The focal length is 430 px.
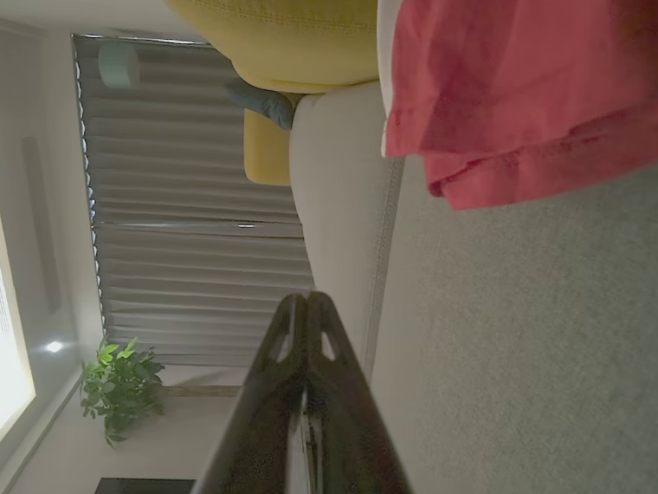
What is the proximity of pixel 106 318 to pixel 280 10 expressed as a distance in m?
4.248

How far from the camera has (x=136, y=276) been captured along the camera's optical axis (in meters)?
3.941

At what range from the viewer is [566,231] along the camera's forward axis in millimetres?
176

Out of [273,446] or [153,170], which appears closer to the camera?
[273,446]

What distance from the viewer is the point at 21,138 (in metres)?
3.136

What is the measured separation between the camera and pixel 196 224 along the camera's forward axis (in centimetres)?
386.6

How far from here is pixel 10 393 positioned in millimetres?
3016

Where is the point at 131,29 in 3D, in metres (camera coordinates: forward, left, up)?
(2.912, 1.358, 1.495)

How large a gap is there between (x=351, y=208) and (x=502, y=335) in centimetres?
52.0

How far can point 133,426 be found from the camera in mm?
3319

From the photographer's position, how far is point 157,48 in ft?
11.045

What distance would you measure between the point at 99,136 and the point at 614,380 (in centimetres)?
408.7

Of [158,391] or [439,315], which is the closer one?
[439,315]

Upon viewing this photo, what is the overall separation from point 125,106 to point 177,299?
1781 millimetres

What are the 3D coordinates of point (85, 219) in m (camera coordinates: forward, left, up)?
(3.693, 2.177, 0.246)

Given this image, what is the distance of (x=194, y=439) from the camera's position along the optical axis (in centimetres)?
322.3

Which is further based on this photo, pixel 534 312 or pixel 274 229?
pixel 274 229

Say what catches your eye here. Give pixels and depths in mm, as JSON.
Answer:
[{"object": "garment", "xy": [578, 48], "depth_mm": 95}]
